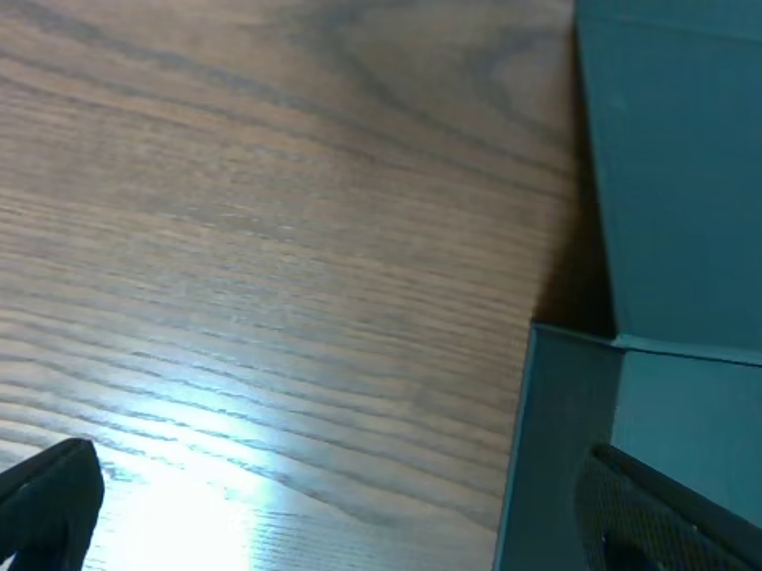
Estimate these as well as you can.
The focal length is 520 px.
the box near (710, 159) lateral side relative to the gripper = right
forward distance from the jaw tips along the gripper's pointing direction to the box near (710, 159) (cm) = 16.6
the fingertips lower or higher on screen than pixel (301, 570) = higher
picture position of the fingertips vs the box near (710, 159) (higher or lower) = lower
